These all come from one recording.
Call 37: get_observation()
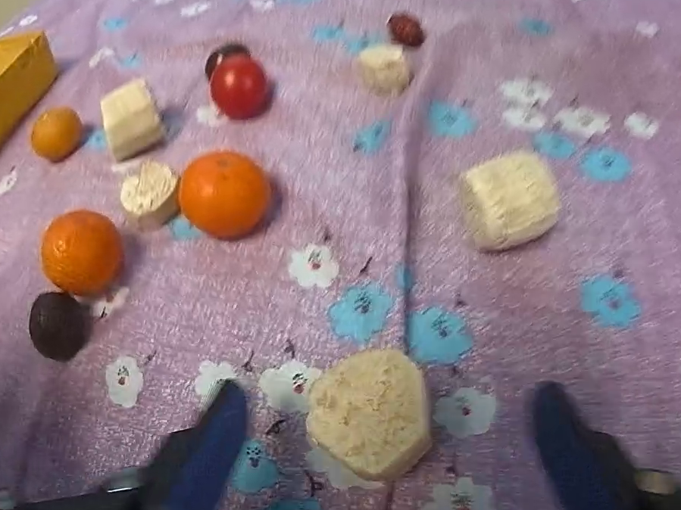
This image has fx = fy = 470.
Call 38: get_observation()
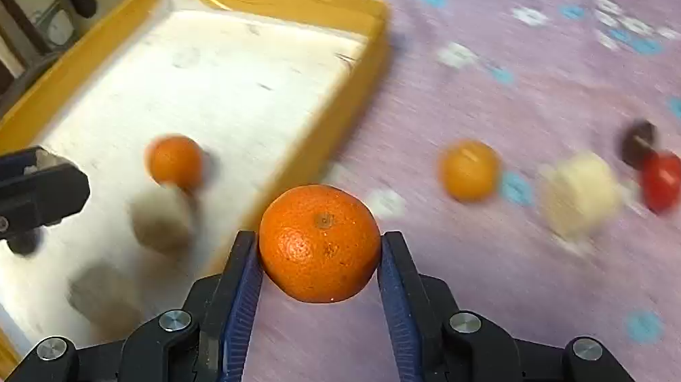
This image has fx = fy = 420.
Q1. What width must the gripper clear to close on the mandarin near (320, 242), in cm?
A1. 3.3

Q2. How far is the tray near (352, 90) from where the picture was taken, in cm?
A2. 24.0

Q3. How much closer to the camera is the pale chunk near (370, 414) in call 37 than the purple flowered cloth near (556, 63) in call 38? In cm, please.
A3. 14.8

